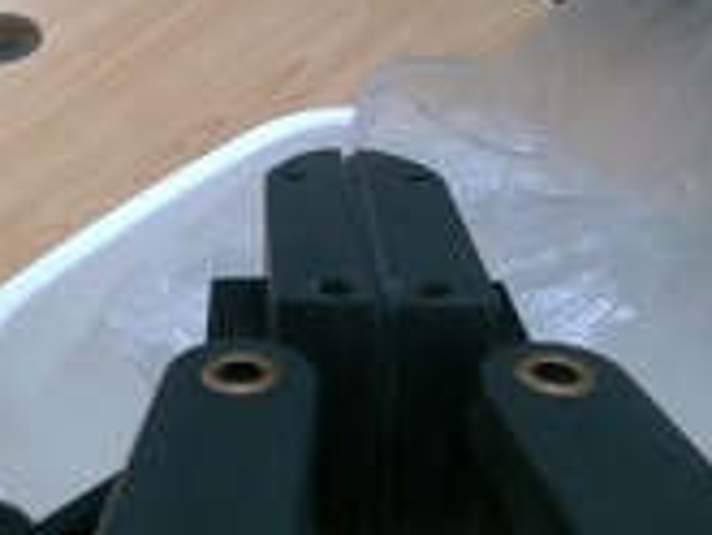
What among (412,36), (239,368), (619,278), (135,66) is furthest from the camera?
(412,36)

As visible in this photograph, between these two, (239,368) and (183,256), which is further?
(183,256)

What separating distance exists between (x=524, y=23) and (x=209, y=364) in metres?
0.500

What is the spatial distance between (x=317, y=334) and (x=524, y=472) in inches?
1.04

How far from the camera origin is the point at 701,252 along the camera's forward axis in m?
0.159

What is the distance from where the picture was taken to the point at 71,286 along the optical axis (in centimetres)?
16.4

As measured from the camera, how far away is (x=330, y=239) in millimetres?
100

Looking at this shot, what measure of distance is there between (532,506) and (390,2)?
50.5 centimetres

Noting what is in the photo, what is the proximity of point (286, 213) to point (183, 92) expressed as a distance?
0.373 metres

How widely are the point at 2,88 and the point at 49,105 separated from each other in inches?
1.12

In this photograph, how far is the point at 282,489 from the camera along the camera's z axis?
2.49 inches

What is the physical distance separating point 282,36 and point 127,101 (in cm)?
10.0

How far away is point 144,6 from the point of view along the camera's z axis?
512 millimetres

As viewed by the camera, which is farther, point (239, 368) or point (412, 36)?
point (412, 36)

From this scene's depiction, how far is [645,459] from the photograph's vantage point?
0.222 ft

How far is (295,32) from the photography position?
510 millimetres

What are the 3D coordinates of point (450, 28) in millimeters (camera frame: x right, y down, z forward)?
(52, -135, 531)

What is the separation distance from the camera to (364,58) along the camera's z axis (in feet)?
1.640

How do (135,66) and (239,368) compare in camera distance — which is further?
(135,66)

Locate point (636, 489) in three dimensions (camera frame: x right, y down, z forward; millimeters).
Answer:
(19, 15, 64)

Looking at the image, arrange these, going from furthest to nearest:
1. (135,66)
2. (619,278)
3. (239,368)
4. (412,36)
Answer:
(412,36)
(135,66)
(619,278)
(239,368)

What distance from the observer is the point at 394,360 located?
0.291 feet

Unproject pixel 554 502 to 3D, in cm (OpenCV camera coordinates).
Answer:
(1.3, 1.6, 6.4)
